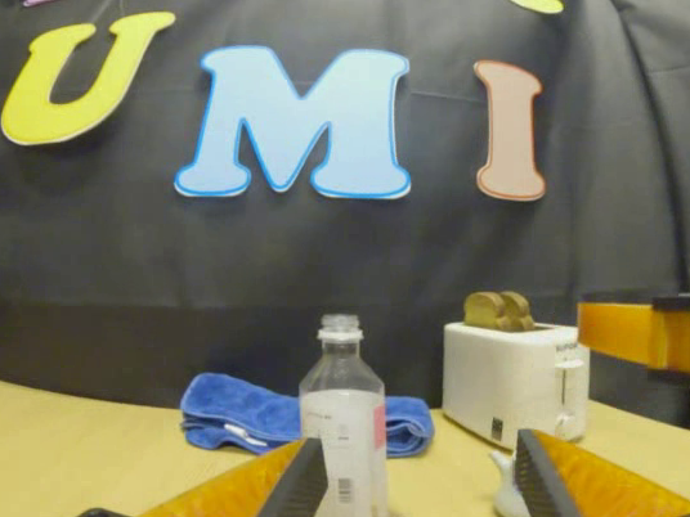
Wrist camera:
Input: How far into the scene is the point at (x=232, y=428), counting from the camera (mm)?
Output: 532 mm.
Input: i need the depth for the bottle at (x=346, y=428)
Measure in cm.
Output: 29 cm.
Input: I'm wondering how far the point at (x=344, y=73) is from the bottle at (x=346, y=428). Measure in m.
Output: 0.67 m.
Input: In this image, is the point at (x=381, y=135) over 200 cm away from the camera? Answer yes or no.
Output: No.
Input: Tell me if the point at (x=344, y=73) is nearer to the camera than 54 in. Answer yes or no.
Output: Yes.
